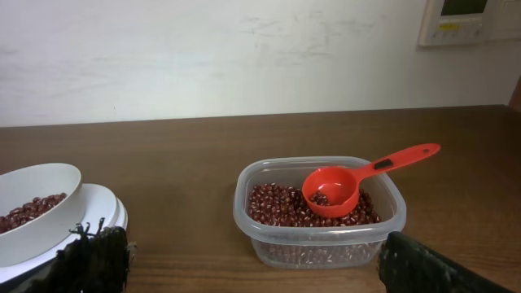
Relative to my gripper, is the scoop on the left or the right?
right

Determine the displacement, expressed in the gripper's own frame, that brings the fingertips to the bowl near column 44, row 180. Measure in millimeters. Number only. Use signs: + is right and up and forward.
(-260, -98, 197)

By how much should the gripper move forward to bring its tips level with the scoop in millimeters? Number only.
189

